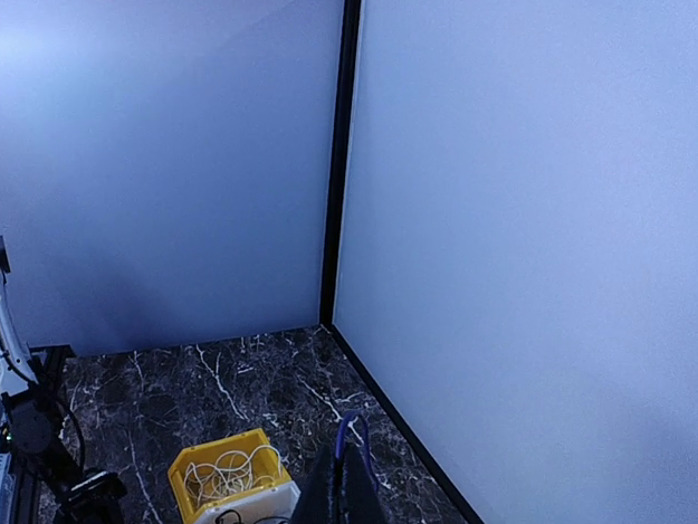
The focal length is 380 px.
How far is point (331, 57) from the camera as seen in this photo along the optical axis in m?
0.811

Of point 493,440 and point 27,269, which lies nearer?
point 493,440

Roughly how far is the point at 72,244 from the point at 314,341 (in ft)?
2.125

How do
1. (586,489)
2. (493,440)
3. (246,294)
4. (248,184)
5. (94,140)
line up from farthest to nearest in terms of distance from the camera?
1. (246,294)
2. (248,184)
3. (94,140)
4. (493,440)
5. (586,489)

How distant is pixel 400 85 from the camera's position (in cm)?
67.1

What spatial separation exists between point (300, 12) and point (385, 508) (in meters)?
1.003

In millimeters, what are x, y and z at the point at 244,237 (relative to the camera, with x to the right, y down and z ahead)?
(-254, -60, 903)

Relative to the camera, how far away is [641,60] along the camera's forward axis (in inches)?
10.72

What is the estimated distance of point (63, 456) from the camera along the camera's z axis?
0.355 meters

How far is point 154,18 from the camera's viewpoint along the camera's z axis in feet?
1.985

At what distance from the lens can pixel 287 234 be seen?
3.137ft

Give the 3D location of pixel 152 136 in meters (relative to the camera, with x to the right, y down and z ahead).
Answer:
(-0.416, -0.268, 0.712)

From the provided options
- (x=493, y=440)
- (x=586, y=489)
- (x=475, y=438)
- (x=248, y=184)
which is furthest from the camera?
(x=248, y=184)

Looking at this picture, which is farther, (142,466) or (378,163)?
(378,163)

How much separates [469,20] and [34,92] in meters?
0.833

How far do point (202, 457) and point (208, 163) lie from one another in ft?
1.969

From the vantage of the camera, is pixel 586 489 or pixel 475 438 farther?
pixel 475 438

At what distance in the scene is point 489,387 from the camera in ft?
1.766

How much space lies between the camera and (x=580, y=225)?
383 millimetres

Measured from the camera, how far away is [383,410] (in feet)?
2.523

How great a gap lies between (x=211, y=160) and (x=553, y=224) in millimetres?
691

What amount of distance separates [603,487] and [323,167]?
861 mm

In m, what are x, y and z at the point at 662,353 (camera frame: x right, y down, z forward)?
(0.321, 0.092, 0.293)
